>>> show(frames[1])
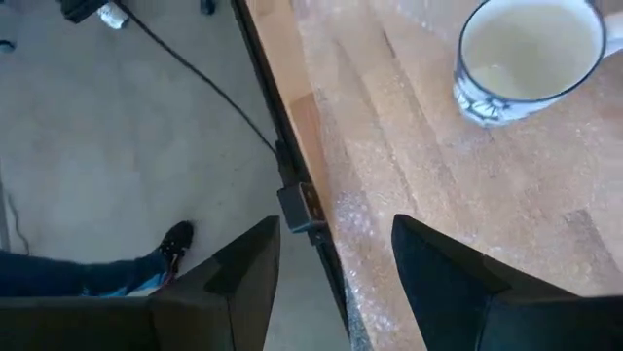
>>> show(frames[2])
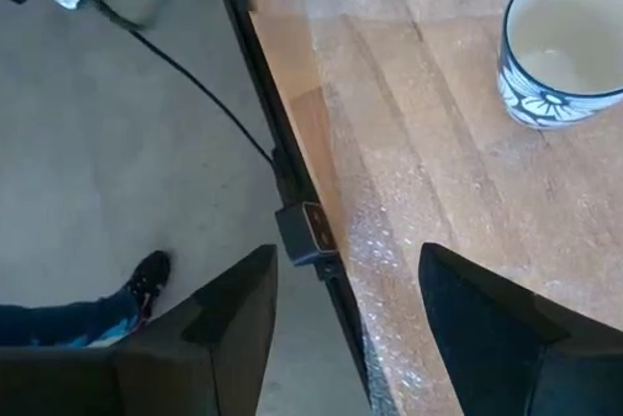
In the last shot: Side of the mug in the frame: right.
